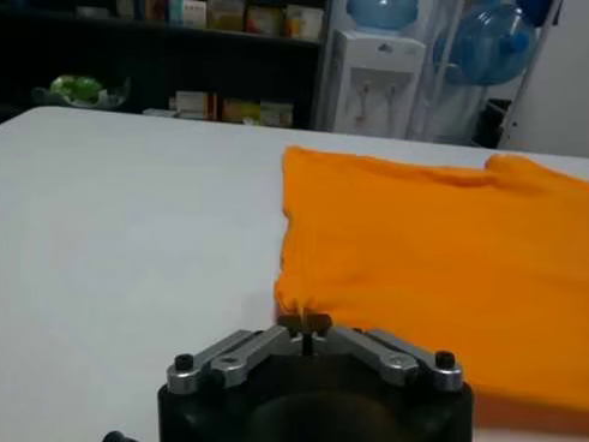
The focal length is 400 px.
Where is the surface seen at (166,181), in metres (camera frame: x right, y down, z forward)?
(-0.158, -0.048, 0.479)

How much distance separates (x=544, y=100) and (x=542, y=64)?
0.588 ft

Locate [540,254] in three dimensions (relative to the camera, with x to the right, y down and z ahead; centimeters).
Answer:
(25.8, 3.5, 42.0)

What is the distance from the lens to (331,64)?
1607 millimetres

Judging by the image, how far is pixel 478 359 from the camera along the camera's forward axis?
0.895ft

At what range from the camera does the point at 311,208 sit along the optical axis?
442mm

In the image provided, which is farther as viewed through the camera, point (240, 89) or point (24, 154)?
point (240, 89)

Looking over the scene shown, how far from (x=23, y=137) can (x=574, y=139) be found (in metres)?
2.419

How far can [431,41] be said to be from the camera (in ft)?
5.486

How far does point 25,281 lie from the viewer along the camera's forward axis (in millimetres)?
304

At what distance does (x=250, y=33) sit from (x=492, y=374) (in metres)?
1.524

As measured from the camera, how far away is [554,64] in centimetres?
188.9

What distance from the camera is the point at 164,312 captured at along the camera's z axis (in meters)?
0.296

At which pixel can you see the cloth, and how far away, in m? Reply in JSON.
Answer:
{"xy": [460, 252], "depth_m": 0.406}

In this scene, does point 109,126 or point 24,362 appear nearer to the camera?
point 24,362

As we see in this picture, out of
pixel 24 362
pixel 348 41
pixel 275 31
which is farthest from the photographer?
pixel 275 31

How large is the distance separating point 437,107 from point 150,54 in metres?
1.362

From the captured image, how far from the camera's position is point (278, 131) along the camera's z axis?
0.680m
